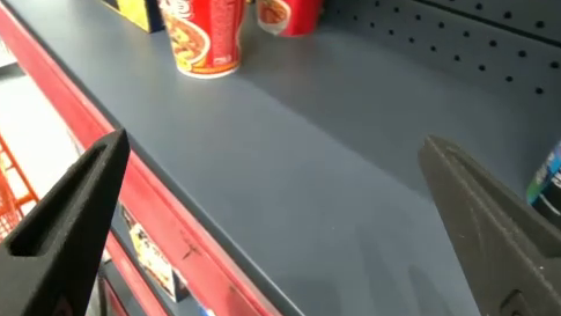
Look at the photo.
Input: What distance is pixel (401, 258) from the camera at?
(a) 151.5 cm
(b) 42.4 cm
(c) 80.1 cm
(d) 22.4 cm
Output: d
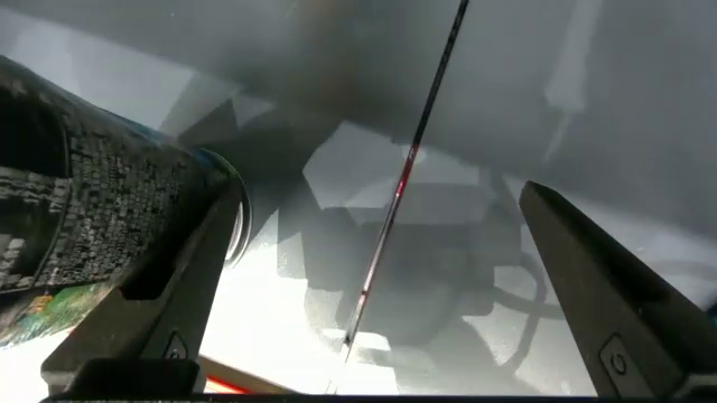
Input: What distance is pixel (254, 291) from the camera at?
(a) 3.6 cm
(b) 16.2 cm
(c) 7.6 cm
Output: b
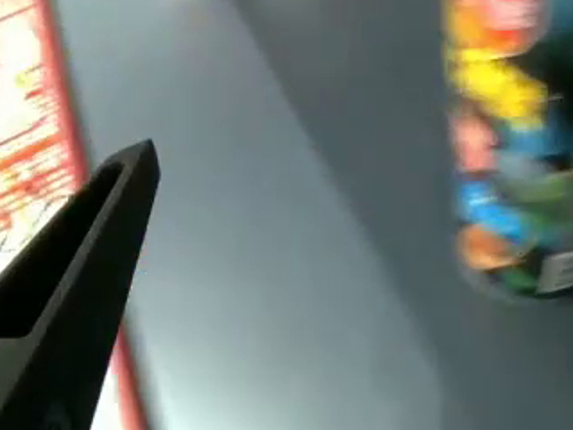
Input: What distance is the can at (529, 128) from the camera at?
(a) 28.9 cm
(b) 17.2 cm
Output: b
